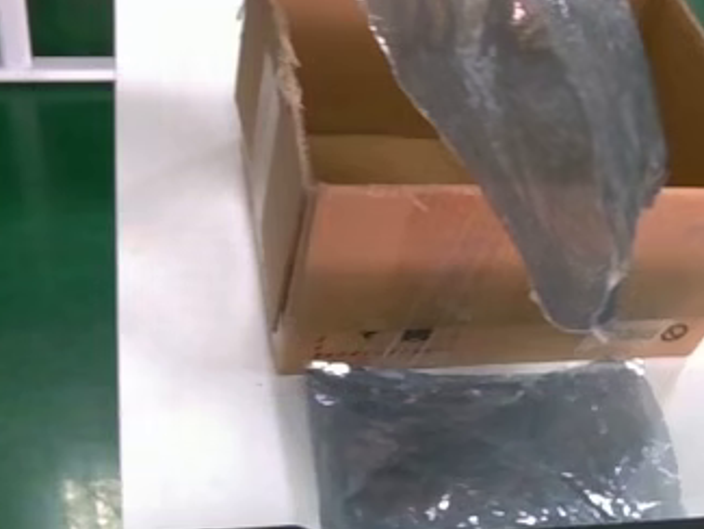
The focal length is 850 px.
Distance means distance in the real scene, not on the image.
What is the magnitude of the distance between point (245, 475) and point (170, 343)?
10.6cm

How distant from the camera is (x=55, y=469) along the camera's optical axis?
1.217 meters

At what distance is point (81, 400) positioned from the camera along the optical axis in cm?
130.0

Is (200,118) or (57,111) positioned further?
(57,111)

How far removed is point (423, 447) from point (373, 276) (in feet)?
0.369

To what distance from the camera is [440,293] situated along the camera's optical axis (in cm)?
50.5

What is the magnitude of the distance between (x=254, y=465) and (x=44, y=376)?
917mm

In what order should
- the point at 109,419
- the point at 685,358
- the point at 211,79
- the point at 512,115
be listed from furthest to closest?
the point at 109,419, the point at 211,79, the point at 685,358, the point at 512,115

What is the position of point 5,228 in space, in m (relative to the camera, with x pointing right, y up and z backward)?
(-0.608, 0.062, -1.499)

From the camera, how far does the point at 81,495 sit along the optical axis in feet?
3.929

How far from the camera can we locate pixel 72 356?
53.22 inches

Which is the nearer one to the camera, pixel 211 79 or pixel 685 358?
pixel 685 358

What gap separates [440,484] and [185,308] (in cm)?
20.7

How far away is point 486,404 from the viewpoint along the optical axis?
0.542 m

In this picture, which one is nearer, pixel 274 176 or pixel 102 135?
pixel 274 176

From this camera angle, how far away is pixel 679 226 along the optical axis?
1.626 feet

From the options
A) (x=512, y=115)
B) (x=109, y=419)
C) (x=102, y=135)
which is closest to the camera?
(x=512, y=115)

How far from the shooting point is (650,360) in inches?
24.01

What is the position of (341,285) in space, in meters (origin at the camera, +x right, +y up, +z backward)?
(-0.006, -0.012, -0.484)

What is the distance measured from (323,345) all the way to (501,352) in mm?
124

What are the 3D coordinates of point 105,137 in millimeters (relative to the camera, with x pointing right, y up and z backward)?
(-489, 250, -1703)

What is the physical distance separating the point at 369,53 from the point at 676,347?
31.6 cm

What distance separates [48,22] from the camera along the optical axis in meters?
1.938
